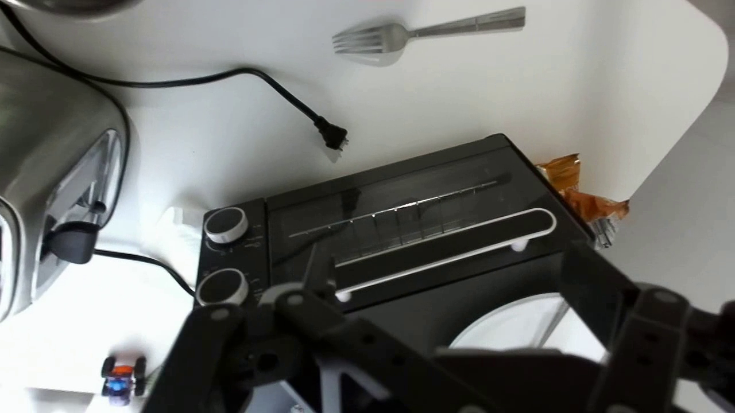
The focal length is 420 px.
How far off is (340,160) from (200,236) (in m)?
0.188

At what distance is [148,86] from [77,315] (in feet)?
1.104

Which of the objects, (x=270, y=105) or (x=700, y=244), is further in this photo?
(x=700, y=244)

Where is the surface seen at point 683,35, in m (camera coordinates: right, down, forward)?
(0.384, -0.214, 0.517)

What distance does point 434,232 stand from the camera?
0.412m

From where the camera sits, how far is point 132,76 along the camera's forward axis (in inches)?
16.30

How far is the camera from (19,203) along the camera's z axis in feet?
0.921

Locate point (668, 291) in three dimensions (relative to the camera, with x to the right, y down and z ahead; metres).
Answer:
(0.083, 0.023, 0.117)

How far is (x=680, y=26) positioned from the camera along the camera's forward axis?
51.0cm

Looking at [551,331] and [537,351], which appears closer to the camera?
[537,351]

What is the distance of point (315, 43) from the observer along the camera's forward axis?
0.432 meters

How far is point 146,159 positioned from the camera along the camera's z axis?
461 millimetres

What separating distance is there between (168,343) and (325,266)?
574mm

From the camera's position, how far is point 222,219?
44.1 cm

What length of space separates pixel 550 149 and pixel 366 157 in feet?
0.838

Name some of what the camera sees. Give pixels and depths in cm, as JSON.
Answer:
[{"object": "toy", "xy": [119, 384], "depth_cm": 57.1}]

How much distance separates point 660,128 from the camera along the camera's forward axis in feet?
1.928

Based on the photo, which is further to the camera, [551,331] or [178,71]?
[178,71]
